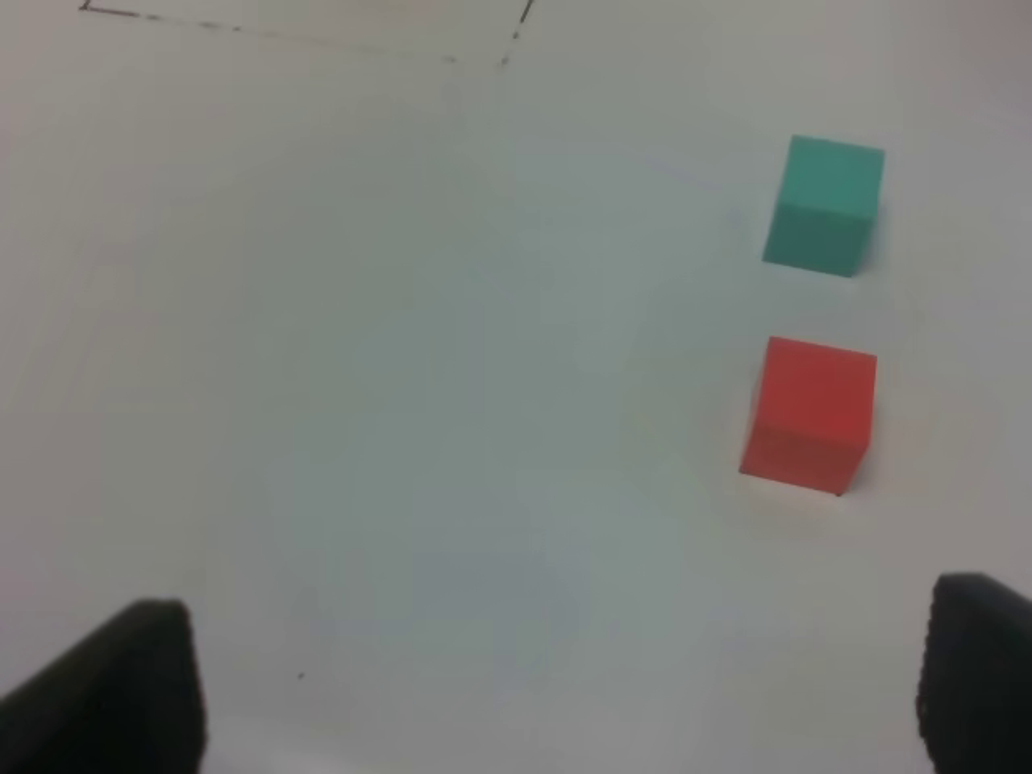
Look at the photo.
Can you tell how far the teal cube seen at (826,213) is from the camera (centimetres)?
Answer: 40.6
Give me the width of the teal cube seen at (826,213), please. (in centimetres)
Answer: 3.9
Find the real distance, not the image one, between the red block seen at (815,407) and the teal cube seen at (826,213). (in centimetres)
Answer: 10.0
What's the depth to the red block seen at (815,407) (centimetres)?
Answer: 35.1
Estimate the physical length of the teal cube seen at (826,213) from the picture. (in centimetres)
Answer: 5.5
